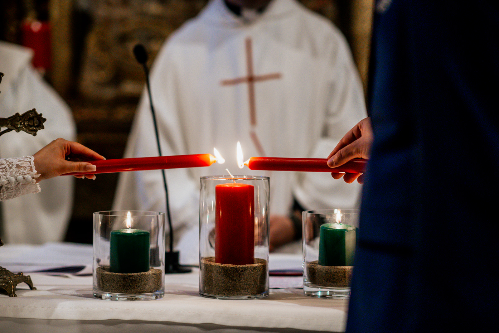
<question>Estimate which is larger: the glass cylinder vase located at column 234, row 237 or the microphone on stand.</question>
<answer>The microphone on stand</answer>
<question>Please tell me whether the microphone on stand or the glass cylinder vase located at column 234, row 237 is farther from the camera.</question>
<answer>The microphone on stand</answer>
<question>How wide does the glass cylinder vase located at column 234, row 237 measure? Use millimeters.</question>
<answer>~107 millimeters</answer>
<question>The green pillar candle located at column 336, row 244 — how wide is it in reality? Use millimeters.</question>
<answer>~69 millimeters</answer>
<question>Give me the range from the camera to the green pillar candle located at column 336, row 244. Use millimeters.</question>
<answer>~1173 millimeters</answer>
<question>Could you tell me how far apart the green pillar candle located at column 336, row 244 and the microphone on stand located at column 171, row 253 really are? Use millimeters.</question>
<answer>~413 millimeters</answer>
